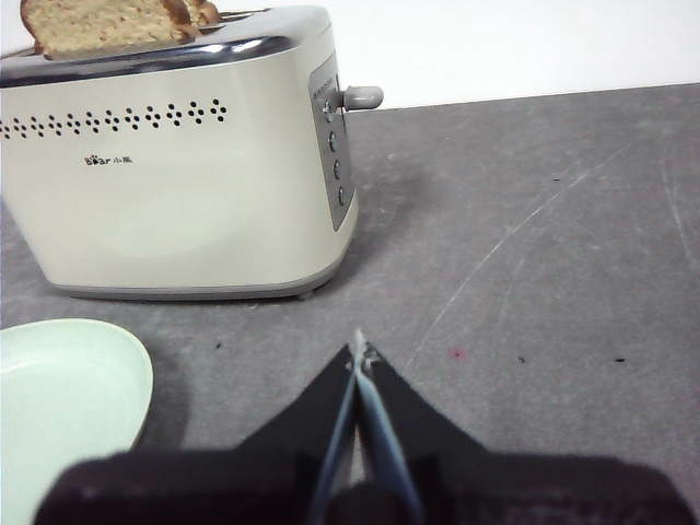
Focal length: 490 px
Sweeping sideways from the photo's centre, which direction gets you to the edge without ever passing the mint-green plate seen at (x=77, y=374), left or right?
right
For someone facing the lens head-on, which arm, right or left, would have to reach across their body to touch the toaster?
left
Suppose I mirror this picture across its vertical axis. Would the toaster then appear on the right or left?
right
